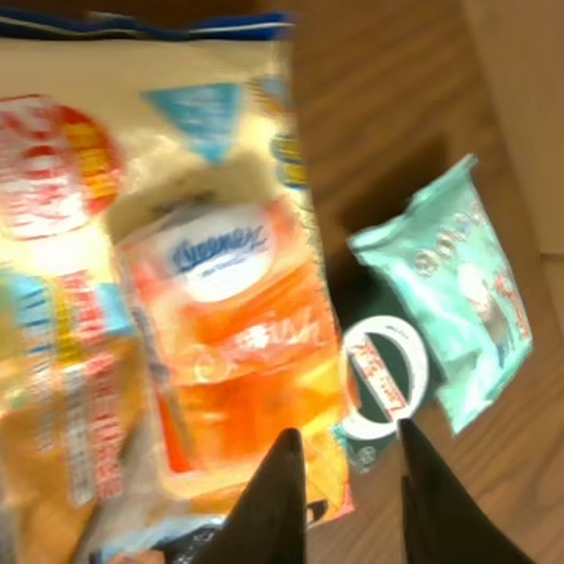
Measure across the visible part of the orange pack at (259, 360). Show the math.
Physical span ≈ 5.7 cm
Endpoints: (150, 383), (339, 344)
Apparent span = sqrt((339 - 150)^2 + (383 - 344)^2) = 193 px
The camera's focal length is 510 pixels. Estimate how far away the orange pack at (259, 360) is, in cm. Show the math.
Depth = focal length * physical span / apparent span = 510 * 5.7 / 193 = 15.1 cm
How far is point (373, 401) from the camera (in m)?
0.219
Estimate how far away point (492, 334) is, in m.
0.257
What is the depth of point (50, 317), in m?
0.157
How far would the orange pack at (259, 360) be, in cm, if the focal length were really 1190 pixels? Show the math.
Depth = focal length * physical span / apparent span = 1190 * 5.7 / 193 = 35.1 cm
